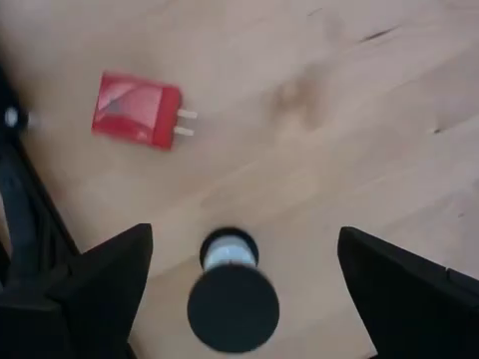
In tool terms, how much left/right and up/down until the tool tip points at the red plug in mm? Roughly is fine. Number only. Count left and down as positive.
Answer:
64, -25
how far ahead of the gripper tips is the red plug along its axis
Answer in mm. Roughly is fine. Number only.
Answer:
138
